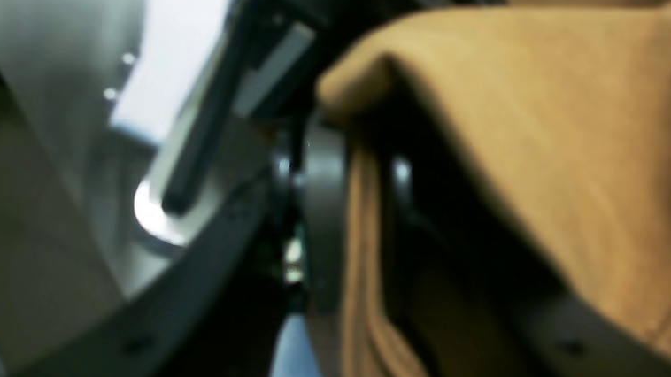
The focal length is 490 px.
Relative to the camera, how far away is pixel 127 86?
0.674 feet

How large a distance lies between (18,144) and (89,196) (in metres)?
1.300

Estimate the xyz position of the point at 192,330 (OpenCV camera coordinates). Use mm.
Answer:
(-17, 17, 60)

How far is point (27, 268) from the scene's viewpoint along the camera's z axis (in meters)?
1.298

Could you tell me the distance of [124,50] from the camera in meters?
0.206

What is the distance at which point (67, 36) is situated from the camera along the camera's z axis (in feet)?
0.699

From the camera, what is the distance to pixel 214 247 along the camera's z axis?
0.255 feet

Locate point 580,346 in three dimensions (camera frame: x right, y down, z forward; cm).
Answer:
(2.9, 1.9, 5.6)

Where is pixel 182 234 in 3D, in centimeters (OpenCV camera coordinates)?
(-6.2, 1.8, 20.0)

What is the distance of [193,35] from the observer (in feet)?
0.643

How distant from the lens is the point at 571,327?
0.194 ft

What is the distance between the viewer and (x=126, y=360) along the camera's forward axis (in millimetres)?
56

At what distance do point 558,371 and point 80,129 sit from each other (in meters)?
0.213

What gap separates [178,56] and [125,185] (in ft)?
0.191

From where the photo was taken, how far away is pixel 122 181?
0.207 meters
